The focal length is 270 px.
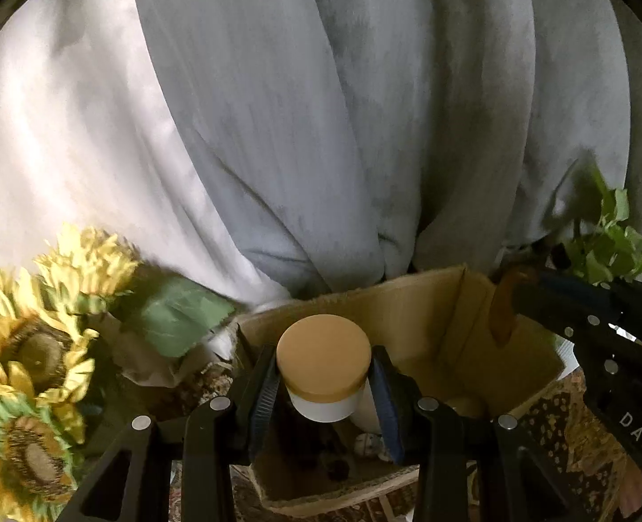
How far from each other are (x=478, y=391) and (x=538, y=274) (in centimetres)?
21.3

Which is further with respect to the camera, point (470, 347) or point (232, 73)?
point (470, 347)

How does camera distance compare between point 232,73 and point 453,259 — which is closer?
point 232,73

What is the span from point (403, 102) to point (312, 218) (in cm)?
12.1

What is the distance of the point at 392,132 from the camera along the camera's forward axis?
0.639ft

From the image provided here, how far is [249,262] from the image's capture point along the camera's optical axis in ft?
1.052

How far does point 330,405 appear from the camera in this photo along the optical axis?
9.1 centimetres

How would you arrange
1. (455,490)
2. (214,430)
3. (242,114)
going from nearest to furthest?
(455,490), (214,430), (242,114)

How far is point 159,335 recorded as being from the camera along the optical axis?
0.177m

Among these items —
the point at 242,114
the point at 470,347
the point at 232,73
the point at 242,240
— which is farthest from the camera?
the point at 242,240

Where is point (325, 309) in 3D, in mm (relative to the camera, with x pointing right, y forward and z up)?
(3, 222, -40)

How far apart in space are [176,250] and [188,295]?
42mm

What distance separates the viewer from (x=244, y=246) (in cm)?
31.3

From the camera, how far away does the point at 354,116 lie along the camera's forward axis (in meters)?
0.184

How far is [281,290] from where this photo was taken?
0.349 meters

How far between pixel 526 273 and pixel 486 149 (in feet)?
0.401

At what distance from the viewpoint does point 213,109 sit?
174 millimetres

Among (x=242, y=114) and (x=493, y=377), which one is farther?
(x=493, y=377)

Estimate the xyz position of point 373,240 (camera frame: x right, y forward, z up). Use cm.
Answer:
(4.9, 25.5, 1.9)

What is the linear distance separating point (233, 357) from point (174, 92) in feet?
0.764

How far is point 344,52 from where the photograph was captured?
0.154 metres

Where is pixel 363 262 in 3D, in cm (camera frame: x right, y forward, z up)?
(4.1, 26.2, -0.1)

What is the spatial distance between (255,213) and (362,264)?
0.125 meters
